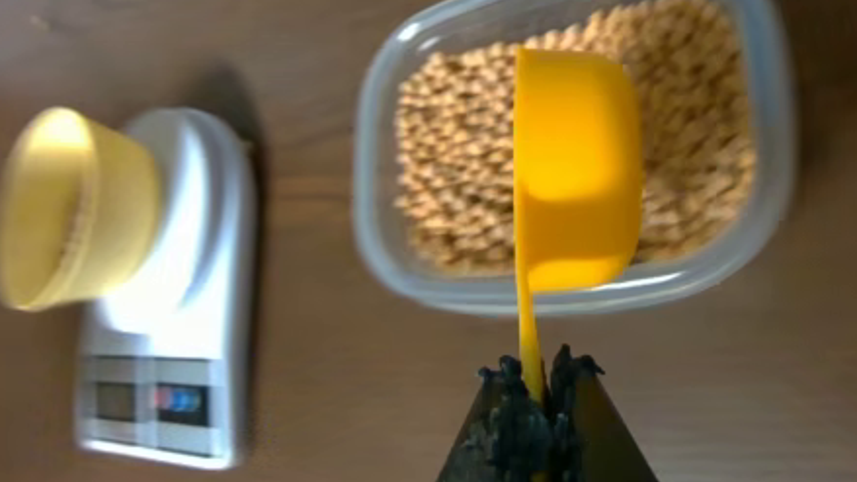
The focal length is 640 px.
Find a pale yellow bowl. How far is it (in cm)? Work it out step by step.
Position in the image: (92, 174)
Edge pixels: (59, 303), (95, 123)
Size in the image = √((95 − 59)² + (303 − 123)²) = 184 px
True size ≈ 10.2 cm
Distance from the camera = focal length × true size ÷ size in the image = 640 × 10.2 ÷ 184 = 35.5 cm
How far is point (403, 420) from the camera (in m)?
0.311
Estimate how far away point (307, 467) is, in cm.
33.7
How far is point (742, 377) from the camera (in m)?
0.236
